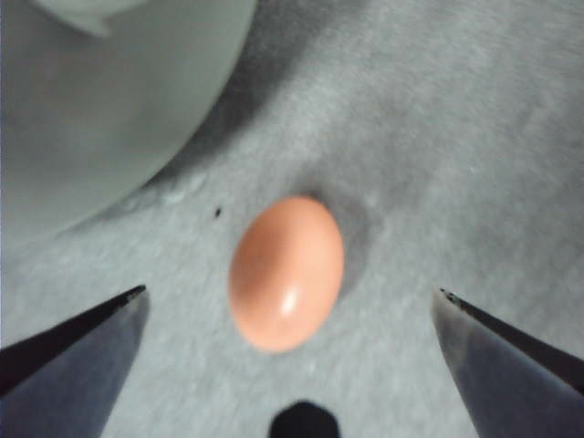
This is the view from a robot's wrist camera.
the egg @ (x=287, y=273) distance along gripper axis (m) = 0.014
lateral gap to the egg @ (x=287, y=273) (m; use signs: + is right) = -0.004
